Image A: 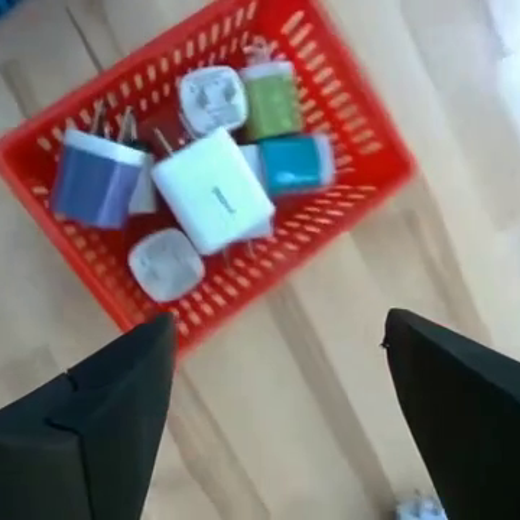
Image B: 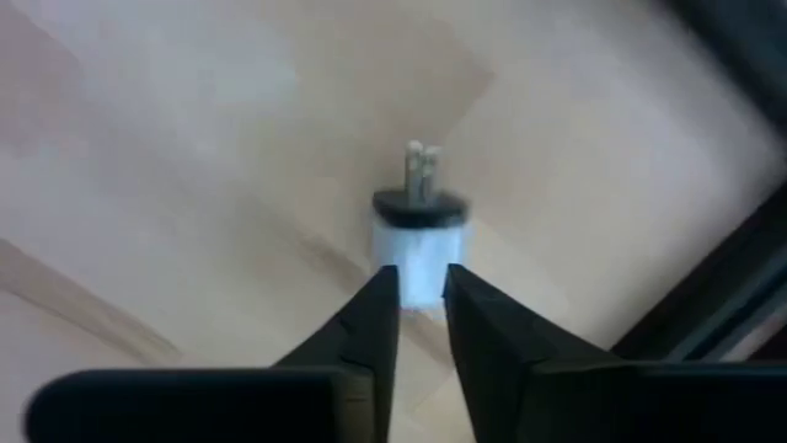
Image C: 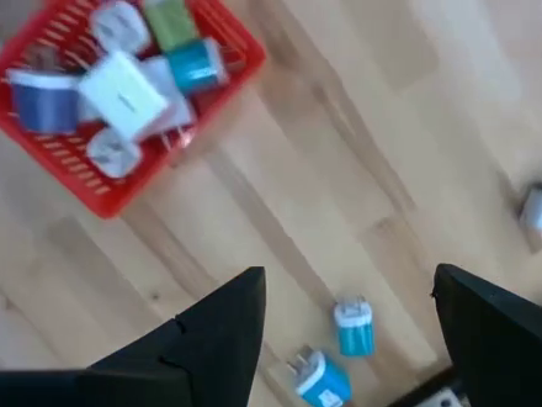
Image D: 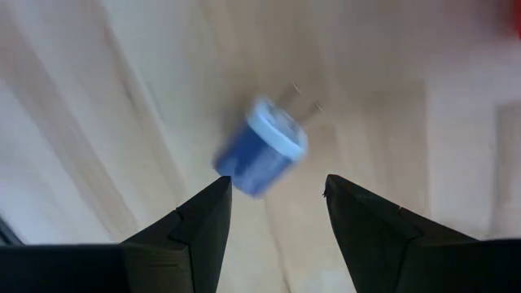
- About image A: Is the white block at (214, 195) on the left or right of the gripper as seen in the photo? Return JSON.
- {"answer": "left"}
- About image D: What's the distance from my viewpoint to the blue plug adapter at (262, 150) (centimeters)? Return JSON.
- {"answer_cm": 11.0}
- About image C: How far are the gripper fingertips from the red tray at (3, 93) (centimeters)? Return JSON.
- {"answer_cm": 27.4}
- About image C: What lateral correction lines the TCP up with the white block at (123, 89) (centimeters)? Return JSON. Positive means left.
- {"left_cm": 13.6}
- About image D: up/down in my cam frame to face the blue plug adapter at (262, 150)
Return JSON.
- {"answer": "up"}
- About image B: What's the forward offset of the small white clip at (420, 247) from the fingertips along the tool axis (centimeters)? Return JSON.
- {"answer_cm": 2.1}
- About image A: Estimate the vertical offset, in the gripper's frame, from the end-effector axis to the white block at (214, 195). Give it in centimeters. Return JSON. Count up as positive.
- {"up_cm": 1.0}
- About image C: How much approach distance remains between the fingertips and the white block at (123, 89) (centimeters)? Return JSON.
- {"answer_cm": 16.9}
